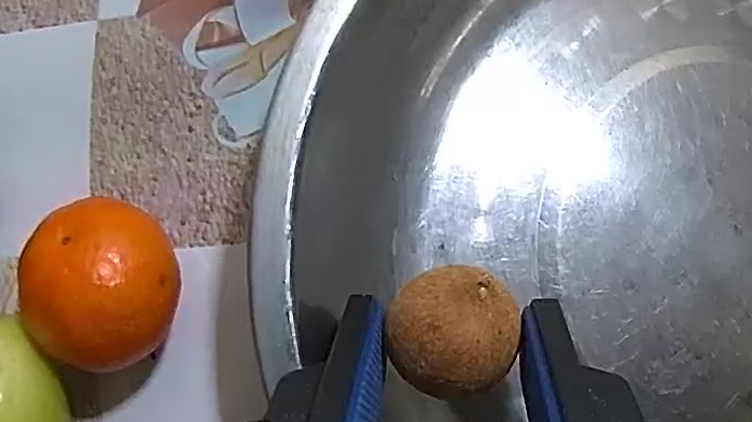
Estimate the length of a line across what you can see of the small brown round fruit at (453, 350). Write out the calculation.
True size ≈ 2.5 cm
Edge pixels: (453, 265), (453, 398)
Apparent size = 398 - 265 = 133 px
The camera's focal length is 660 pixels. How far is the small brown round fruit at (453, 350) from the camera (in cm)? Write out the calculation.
Distance from the camera = focal length × true size / apparent size = 660 × 2.5 / 133 = 12.4 cm
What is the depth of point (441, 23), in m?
0.153
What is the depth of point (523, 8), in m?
0.167
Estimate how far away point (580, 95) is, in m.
0.166
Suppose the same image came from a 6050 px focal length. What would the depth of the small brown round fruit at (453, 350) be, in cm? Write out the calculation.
Distance from the camera = focal length × true size / apparent size = 6050 × 2.5 / 133 = 113.7 cm
